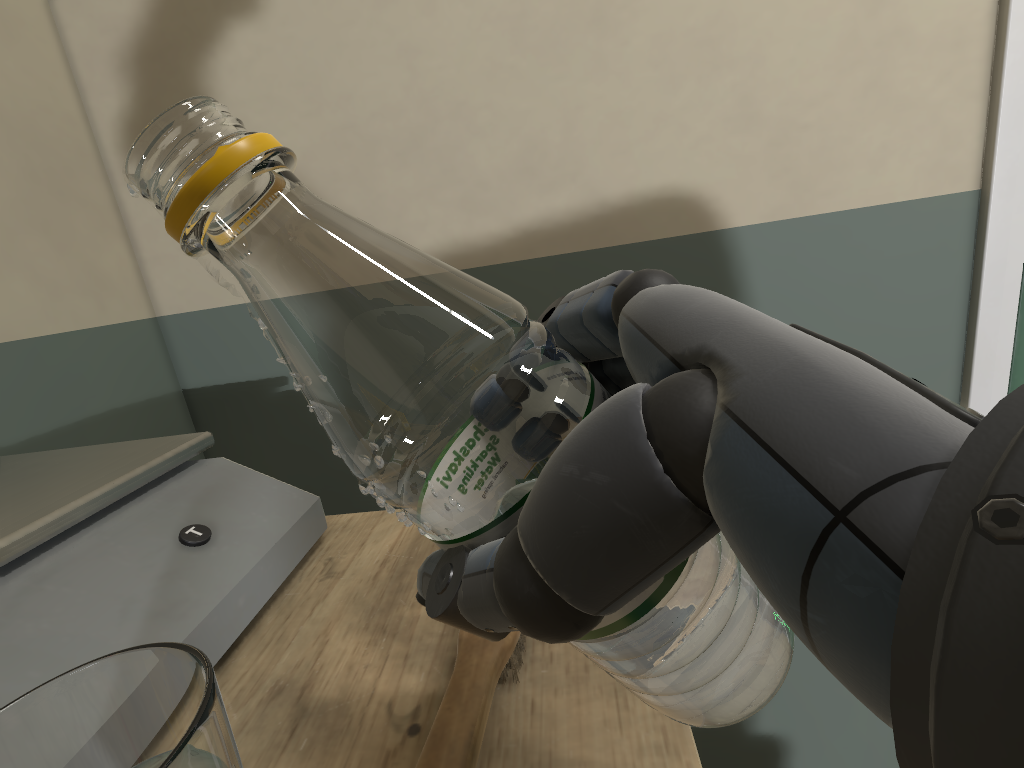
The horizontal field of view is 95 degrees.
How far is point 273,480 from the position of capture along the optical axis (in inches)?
15.29

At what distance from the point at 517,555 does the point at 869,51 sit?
76.4 cm

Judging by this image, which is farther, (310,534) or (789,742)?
(789,742)

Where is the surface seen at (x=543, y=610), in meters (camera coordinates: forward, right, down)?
(0.082, 0.005, 0.039)

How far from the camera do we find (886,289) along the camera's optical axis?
63.0cm

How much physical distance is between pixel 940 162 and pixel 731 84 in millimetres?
276

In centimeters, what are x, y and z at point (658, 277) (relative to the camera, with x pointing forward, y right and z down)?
(11.2, 3.5, -2.5)

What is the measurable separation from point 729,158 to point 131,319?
857 mm

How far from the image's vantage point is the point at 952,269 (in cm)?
61.6

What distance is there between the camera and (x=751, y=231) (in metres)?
0.62

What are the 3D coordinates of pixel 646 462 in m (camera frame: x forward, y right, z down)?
(0.069, 0.020, 0.012)

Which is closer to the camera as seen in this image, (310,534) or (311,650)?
(311,650)

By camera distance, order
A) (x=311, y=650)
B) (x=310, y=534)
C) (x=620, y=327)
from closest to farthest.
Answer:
1. (x=620, y=327)
2. (x=311, y=650)
3. (x=310, y=534)

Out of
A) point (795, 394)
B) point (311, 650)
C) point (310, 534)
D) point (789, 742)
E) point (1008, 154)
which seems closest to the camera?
point (795, 394)

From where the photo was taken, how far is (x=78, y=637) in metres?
0.23

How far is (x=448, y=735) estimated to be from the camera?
0.18 meters

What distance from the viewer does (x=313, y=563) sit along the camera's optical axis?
0.37 metres

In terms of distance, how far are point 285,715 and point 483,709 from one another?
122 mm

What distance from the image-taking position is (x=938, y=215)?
601 millimetres

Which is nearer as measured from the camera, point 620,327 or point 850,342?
point 620,327

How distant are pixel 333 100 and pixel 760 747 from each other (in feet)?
4.13

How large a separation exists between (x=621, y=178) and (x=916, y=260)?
399 mm

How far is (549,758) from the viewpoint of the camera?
20.1cm
